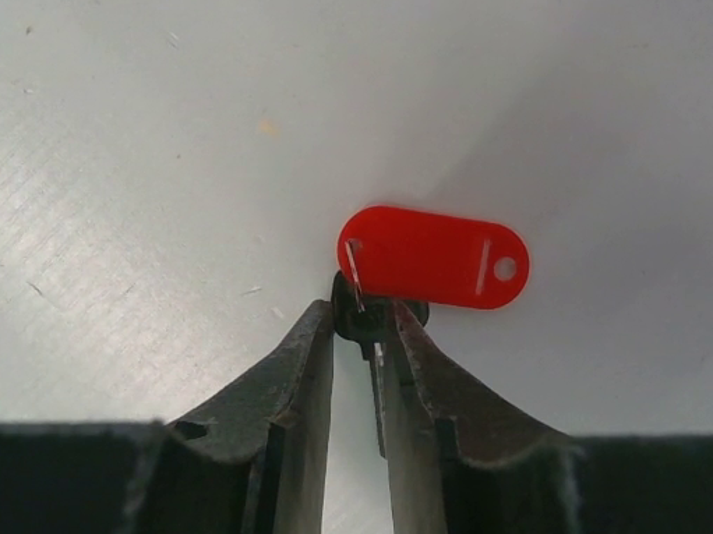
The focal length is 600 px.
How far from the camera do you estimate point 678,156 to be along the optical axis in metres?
0.149

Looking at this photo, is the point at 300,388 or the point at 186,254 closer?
the point at 300,388

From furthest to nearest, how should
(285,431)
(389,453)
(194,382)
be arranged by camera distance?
(194,382) → (389,453) → (285,431)

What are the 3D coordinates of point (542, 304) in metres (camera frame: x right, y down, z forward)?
(0.048, 0.010, 0.154)

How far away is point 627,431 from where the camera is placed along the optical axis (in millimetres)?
160

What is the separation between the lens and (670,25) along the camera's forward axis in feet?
0.472

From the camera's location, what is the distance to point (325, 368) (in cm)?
12.2

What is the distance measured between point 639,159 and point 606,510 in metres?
0.137

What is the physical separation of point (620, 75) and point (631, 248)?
44 millimetres

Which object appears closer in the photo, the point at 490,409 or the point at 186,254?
the point at 490,409

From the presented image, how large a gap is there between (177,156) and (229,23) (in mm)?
35

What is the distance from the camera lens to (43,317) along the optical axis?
0.154 meters

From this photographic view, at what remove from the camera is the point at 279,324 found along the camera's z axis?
155 mm

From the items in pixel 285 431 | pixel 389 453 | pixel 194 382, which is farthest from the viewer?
pixel 194 382

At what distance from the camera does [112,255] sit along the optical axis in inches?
5.97

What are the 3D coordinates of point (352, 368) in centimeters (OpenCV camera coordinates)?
(-0.1, 2.6, 15.7)

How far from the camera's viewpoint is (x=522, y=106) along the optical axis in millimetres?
147

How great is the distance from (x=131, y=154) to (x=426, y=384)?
3.81 inches

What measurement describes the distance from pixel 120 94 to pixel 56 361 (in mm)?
70

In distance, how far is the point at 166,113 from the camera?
5.75 inches

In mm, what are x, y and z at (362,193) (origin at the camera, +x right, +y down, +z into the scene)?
(1, -19, 150)

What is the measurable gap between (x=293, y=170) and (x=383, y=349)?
0.165 feet
